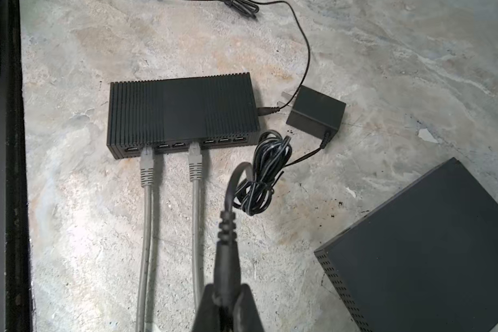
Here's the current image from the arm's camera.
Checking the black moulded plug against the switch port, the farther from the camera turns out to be the switch port.
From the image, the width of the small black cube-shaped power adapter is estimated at 0.05 m.
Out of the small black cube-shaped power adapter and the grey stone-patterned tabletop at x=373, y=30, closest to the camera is the small black cube-shaped power adapter.
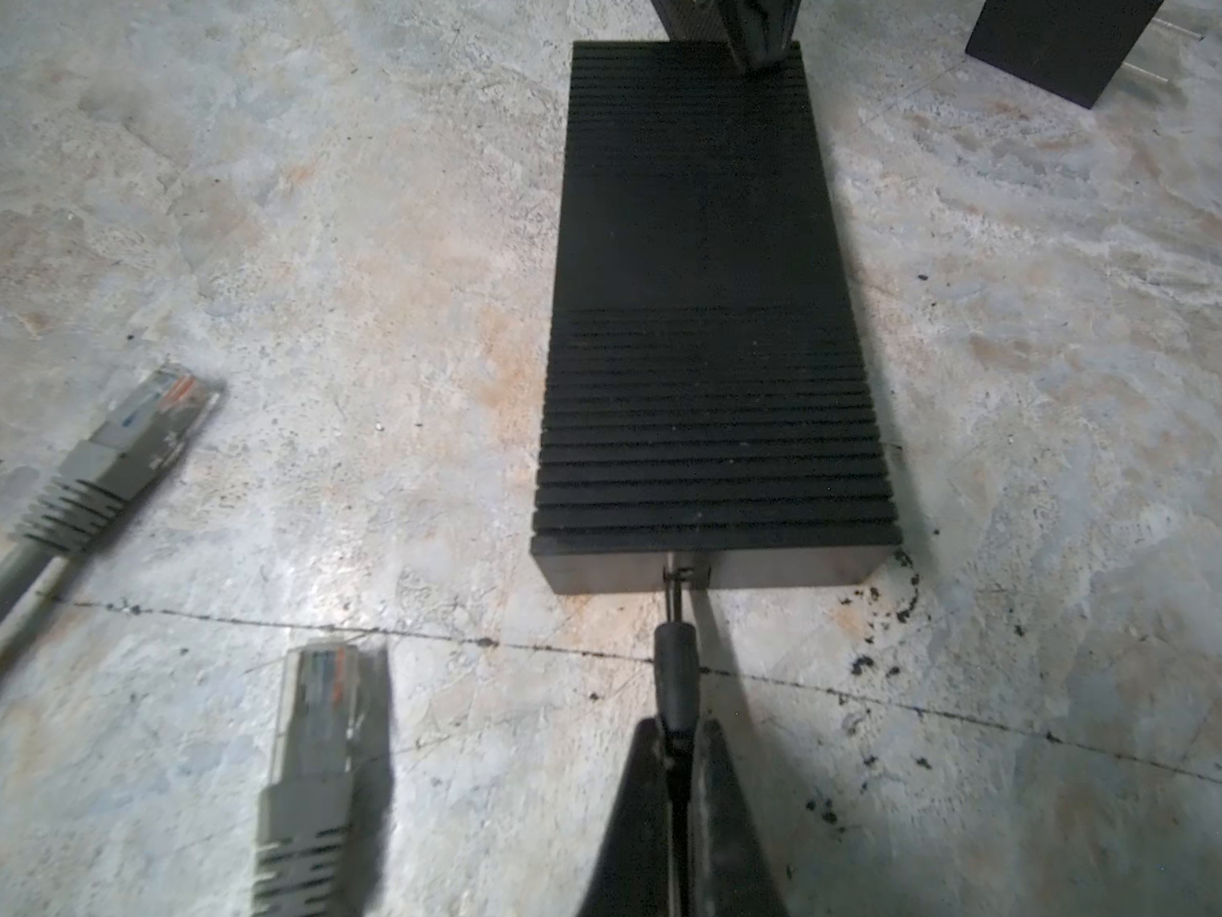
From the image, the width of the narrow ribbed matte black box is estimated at 0.06 m.
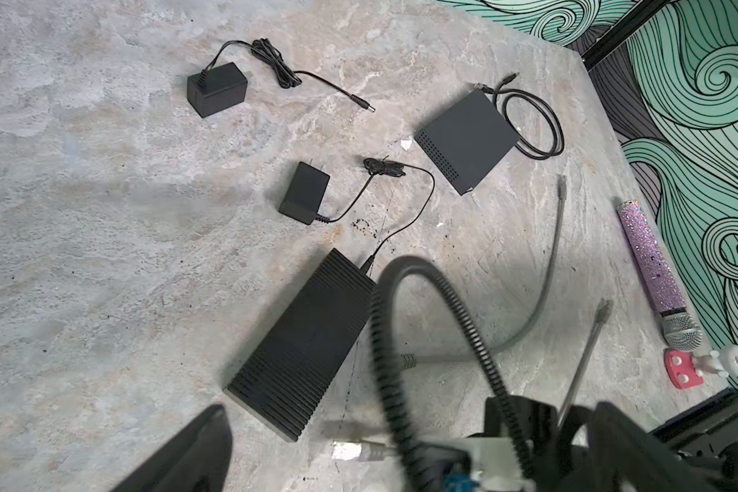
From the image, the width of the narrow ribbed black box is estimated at 0.07 m.
